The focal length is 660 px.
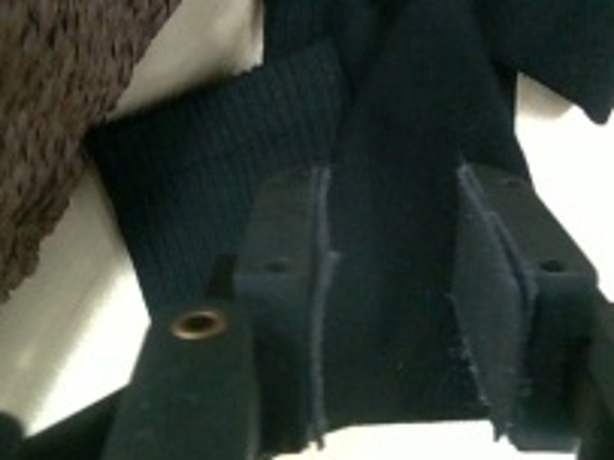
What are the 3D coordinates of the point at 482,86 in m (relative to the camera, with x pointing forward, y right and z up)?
(0.168, 0.046, 0.038)

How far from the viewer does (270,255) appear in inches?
3.24

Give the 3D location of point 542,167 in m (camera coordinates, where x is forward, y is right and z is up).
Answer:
(0.191, 0.070, 0.018)

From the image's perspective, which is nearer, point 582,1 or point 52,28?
point 52,28

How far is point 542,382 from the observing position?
0.257 feet

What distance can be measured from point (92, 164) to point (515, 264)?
0.407ft

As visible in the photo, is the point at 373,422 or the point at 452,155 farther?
the point at 373,422

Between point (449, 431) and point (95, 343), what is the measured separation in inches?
4.16

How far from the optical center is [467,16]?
6.51 inches

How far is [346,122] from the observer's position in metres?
0.17

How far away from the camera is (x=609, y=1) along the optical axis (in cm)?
16.7

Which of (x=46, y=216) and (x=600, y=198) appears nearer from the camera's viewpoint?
(x=46, y=216)

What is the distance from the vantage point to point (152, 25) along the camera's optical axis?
0.16m

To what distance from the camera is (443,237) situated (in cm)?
17.6

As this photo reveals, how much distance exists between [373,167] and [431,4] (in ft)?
0.15

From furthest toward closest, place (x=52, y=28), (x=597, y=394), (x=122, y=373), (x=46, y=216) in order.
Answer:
(x=122, y=373) → (x=46, y=216) → (x=52, y=28) → (x=597, y=394)

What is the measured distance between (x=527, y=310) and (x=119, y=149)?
12.2 cm

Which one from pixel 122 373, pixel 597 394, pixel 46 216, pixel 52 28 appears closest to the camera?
pixel 597 394

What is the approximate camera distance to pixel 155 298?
179 millimetres

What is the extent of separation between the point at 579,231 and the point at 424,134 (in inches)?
2.47

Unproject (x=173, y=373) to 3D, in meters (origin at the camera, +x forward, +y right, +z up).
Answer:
(0.066, -0.013, -0.014)

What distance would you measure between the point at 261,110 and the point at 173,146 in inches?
0.97

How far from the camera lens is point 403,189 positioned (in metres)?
0.17
